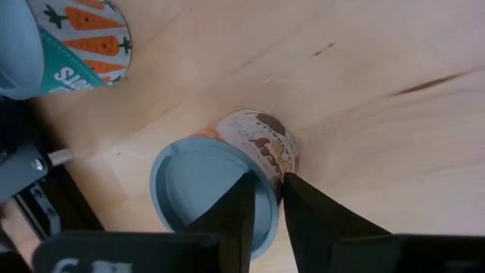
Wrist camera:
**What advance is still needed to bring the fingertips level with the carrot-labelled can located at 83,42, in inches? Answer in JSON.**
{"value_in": 2.0}

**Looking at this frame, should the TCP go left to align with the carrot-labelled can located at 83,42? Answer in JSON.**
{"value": true}

